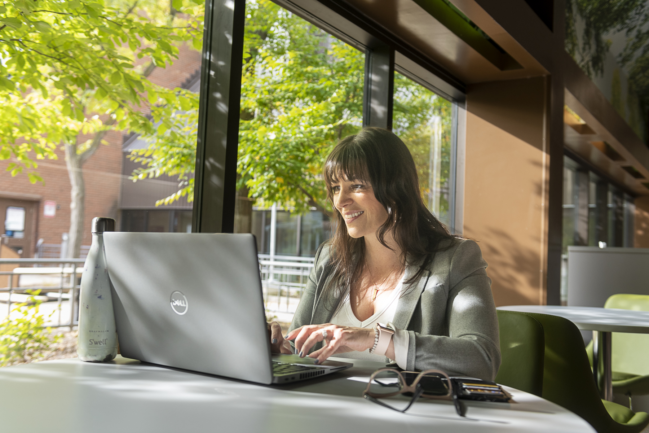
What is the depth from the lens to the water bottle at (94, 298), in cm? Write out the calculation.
Edge pixels: (96, 217), (95, 362)
Physical size across the line of sight ≈ 32.5 cm
Size in pixels = √((96 - 95)² + (362 - 217)²) = 145 px
Focal length ≈ 510 px
Distance = focal length · physical size / size in pixels = 510 · 32.5 / 145 = 114.3 cm
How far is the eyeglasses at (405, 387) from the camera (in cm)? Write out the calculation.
Edge pixels: (363, 396), (463, 403)
Physical size across the line of sight ≈ 18.3 cm
Size in pixels = √((463 - 363)² + (403 - 396)²) = 100 px
Distance = focal length · physical size / size in pixels = 510 · 18.3 / 100 = 93.3 cm
